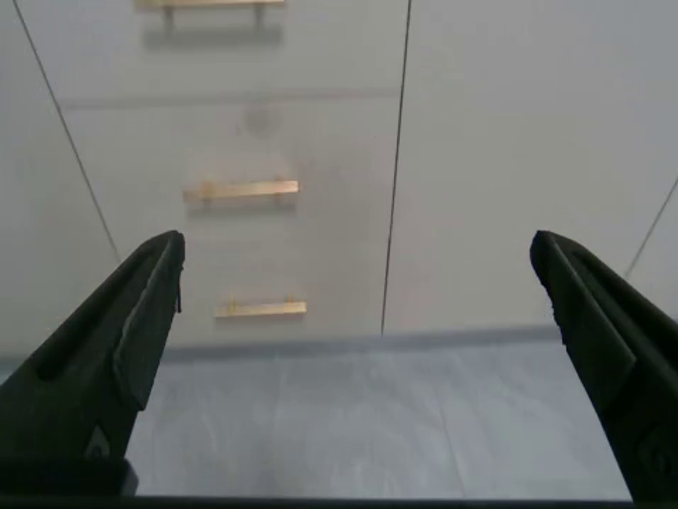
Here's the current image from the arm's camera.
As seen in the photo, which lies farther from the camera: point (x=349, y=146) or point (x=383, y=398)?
Point (x=383, y=398).
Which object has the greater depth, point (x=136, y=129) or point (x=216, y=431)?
Point (x=216, y=431).
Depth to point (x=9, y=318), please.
Approx. 80 cm.
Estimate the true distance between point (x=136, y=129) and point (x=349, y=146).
Approx. 28 cm.
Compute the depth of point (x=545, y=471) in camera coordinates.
Approx. 77 cm.
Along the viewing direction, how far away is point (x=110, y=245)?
Approx. 71 cm.
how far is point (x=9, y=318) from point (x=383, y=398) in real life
Approx. 69 cm.
